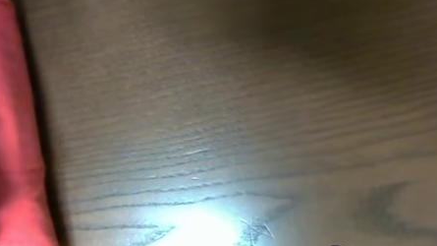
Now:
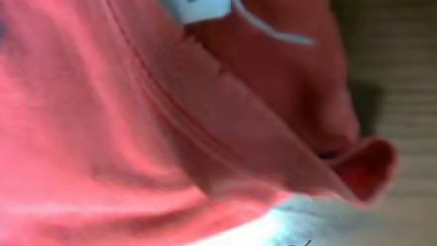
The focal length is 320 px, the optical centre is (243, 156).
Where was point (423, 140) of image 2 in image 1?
[194, 163]
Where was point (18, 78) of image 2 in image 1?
out of view
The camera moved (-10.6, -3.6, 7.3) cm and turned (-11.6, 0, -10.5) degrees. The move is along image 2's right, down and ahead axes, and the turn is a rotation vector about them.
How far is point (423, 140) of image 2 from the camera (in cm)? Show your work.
Same point in image 1: (194, 163)
Lens distortion: small
With the camera's turn undone = (194, 163) rotated by (11.6, 0, 10.5) degrees = (199, 89)
Parallax in x = 199 - 423 = -224 px
Pixels from centre = 199 - 243 = -44 px
Depth = (focal length · move right - pixels from centre · move ahead) / parallax = (320 · (-10.6) - (-44) · 7.3) / (-224) = (-3392 - (-321.2)) / (-224) = -3070.8 / (-224) = 13.7 cm
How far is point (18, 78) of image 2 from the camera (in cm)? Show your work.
Same point in image 1: out of view, so can't triangulate
Estimated depth ≈ 11.7 cm
